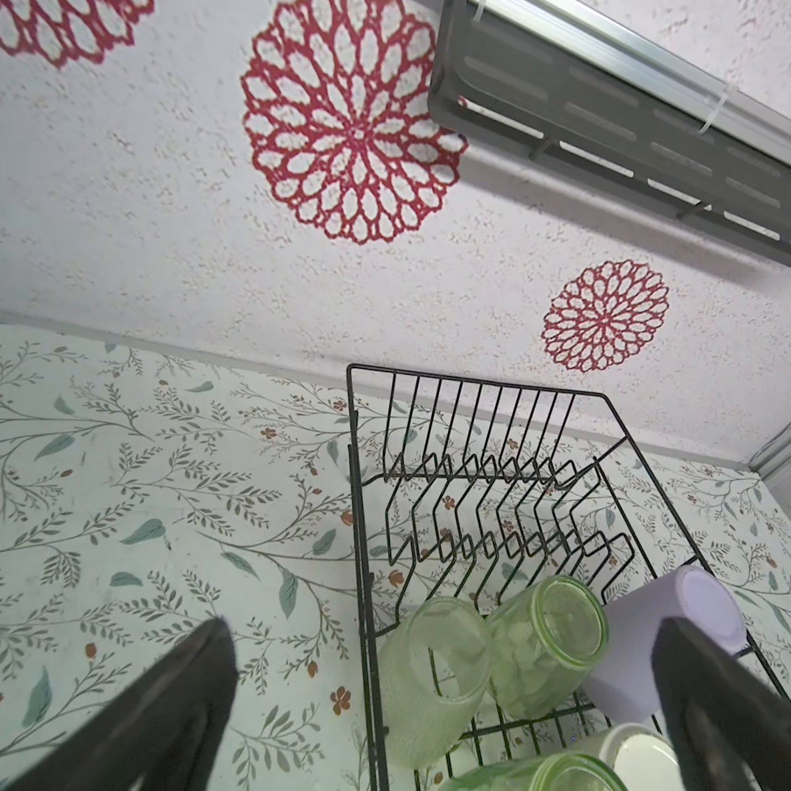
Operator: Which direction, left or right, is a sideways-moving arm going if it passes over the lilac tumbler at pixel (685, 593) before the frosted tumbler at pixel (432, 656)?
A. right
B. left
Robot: B
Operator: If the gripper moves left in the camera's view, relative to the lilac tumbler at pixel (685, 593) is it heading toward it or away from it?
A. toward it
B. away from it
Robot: B
